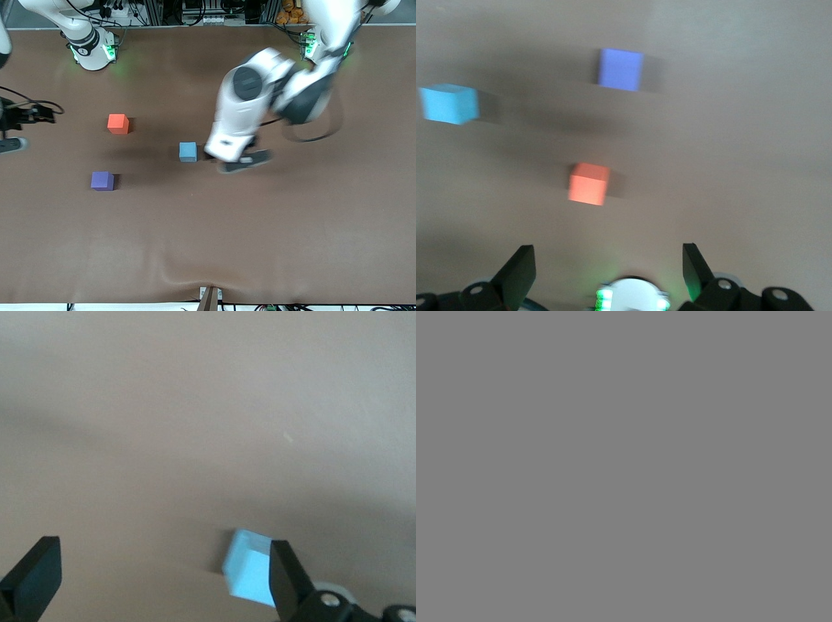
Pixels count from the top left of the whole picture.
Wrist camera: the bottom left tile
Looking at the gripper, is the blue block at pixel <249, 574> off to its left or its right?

right

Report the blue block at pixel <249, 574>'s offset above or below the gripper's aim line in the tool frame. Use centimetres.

13.3 down

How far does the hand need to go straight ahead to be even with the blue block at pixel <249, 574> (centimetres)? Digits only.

23.6

